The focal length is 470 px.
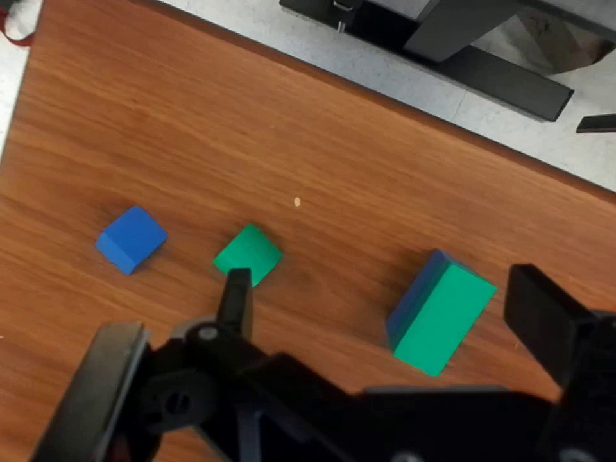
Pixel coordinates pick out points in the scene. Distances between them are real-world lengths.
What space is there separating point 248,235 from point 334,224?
0.184 ft

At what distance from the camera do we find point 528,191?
0.958 ft

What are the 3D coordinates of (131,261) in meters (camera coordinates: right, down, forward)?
(-0.113, 0.019, 0.299)

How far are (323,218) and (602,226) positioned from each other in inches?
6.77

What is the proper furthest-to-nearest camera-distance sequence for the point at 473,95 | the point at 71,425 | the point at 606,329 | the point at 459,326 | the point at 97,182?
1. the point at 473,95
2. the point at 97,182
3. the point at 459,326
4. the point at 606,329
5. the point at 71,425

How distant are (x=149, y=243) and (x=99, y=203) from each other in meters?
0.046

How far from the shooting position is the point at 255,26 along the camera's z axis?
108.5 cm

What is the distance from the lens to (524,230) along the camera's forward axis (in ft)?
0.973

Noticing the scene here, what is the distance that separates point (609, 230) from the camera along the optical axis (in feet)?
0.959

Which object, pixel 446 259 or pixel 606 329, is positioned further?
pixel 446 259

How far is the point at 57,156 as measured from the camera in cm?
31.2

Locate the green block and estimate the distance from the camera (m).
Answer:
(444, 319), 0.271 m

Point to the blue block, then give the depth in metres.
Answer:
(411,296), 0.296 metres

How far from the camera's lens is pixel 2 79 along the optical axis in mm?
1150

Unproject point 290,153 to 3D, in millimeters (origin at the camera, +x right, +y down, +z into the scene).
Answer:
(-11, -50, 299)

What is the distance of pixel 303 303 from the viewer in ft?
1.036

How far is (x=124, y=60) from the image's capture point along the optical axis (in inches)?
11.68

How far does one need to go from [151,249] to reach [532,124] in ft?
3.281

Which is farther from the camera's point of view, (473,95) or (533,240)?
(473,95)
